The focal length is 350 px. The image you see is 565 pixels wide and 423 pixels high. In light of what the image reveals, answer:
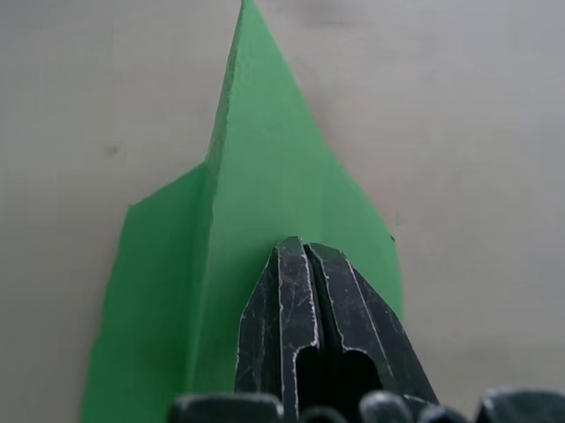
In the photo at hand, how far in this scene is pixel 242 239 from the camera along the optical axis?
9.5cm

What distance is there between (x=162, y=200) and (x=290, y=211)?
58 millimetres

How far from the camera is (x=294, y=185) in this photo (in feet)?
0.380

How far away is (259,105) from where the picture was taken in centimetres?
10.2

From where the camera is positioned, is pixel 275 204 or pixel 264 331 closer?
pixel 264 331

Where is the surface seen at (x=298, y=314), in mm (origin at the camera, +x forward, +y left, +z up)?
(62, -3, -19)

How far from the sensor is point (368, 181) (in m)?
0.139

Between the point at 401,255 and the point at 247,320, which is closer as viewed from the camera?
the point at 247,320

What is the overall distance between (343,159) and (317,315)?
0.288 ft

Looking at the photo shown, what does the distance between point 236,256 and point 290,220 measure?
24 mm

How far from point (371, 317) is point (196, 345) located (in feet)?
0.140

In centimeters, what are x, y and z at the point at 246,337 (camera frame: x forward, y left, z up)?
(6.1, 0.6, -2.3)

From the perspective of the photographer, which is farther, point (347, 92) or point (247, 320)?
point (347, 92)

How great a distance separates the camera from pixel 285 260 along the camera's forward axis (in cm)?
7.5

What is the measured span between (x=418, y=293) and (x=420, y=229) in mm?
25

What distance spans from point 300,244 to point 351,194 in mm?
58

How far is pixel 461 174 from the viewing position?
145 millimetres

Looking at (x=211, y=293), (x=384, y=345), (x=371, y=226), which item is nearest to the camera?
(x=384, y=345)

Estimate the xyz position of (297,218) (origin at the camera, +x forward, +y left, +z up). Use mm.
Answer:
(111, -5, -3)

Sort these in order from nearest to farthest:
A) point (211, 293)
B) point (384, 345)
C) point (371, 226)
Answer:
point (384, 345)
point (211, 293)
point (371, 226)

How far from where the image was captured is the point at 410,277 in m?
0.126

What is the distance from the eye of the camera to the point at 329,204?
125mm

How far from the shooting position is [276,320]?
6.2 cm
